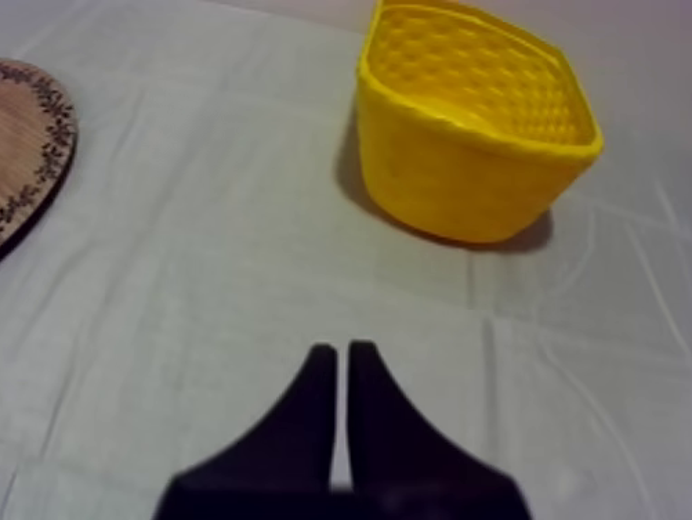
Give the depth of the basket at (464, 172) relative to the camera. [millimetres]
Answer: 324 mm.
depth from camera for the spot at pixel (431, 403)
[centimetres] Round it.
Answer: 30 cm.
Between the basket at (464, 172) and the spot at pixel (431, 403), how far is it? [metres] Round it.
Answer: 0.14 m.
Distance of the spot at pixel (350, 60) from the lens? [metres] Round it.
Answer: 0.54 m.
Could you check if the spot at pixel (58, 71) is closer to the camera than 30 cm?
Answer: No.
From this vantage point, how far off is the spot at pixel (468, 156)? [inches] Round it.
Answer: 12 in.
